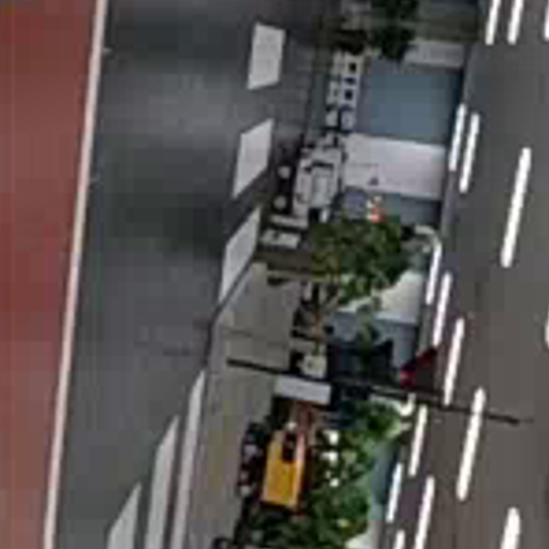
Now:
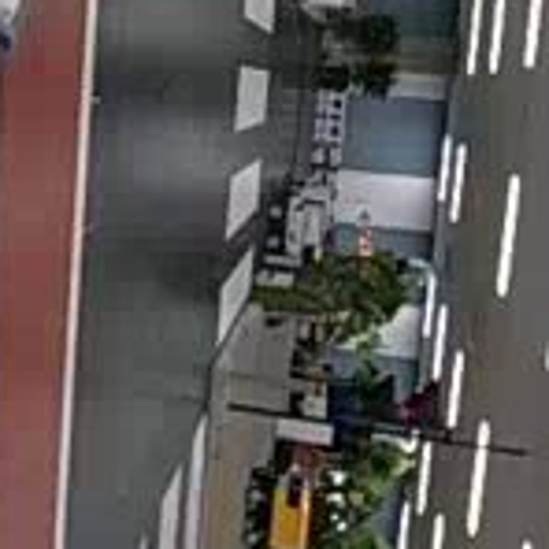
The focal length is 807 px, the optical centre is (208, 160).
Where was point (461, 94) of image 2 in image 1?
[478, 63]
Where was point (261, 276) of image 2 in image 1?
[266, 235]
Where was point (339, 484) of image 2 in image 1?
[334, 442]
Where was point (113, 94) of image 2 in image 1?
[124, 46]
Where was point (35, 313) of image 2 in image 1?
[37, 260]
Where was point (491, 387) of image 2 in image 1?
[490, 356]
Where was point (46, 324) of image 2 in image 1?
[48, 271]
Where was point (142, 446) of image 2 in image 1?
[140, 396]
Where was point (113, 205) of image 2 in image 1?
[120, 158]
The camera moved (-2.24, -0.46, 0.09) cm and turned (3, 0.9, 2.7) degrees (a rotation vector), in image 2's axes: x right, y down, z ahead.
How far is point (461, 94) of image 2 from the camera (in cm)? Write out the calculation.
In image 1: (478, 63)
Lens distortion: small
With the camera's turn undone = (478, 63) rotated by (-3, -0.9, -2.7) degrees = (459, 94)
Shift in x = 459 - 461 = -2 px, too small to triangulate
Depth: about 1115.3 cm
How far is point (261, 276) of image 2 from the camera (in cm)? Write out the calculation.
In image 1: (266, 235)
Lens distortion: small
With the camera's turn undone = (266, 235) rotated by (-3, -0.9, -2.7) degrees = (258, 275)
Shift in x = 258 - 261 = -3 px, too small to triangulate
Depth: about 914.1 cm
